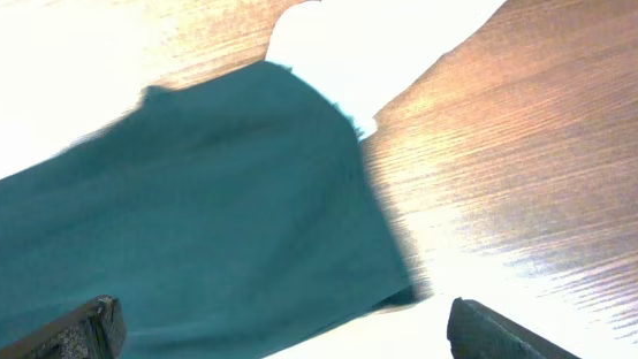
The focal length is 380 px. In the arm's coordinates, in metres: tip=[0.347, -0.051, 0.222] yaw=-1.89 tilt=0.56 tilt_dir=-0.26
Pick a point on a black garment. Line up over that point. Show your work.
Black garment: at (200, 215)
Spot straight below the gripper: (295, 253)
Offset right in the image ≈ -0.084 m
Offset up in the image ≈ 0.032 m
Image right, in the arm's axes = (cos(yaw), sin(yaw)) = (cos(-1.89), sin(-1.89)) = (-0.314, -0.949)
Image up, in the arm's axes = (-sin(yaw), cos(yaw)) = (0.949, -0.314)
Move = offset right × image right + offset up × image up = -0.084 × (-0.314, -0.949) + 0.032 × (0.949, -0.314) = (0.057, 0.070) m
Goal = tip + move = (0.347, -0.051) + (0.057, 0.070) = (0.404, 0.019) m
Distance to move = √(0.057² + 0.070²) = 0.090 m
Lined up before the move (within 0.02 m)? 0.090 ≥ 0.02, so no
